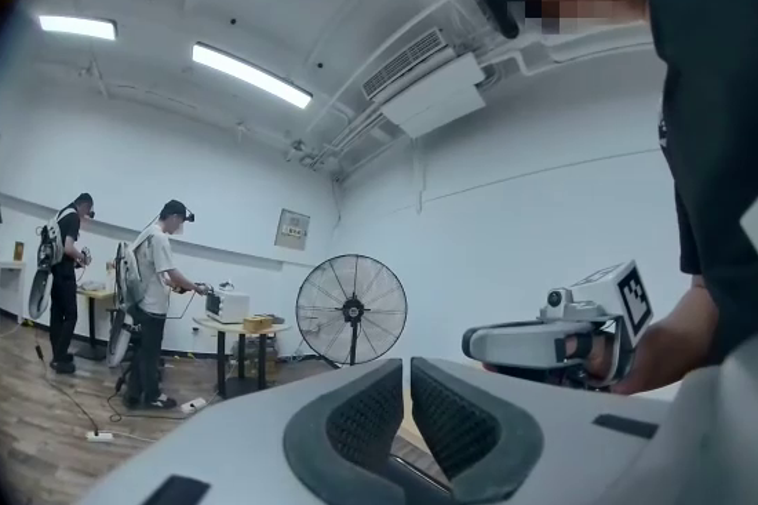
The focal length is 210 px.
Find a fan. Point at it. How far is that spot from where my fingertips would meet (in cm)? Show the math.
Where the fingertips would meet: at (421, 357), depth ≈ 11.0 cm
Fan: at (352, 301), depth ≈ 145.7 cm
Forward = object depth - fingertip depth = 145.7 - 11.0 = 134.7 cm
Right of the fingertips ≈ -40.3 cm
Down from the fingertips ≈ 23.1 cm
Straight-line distance = √(forward² + right² + down²) = √(134.7² + (-40.3)² + 23.1²) = 142.5 cm
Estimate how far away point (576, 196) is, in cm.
118.9
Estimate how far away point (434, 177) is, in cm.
214.3
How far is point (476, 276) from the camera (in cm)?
165.6
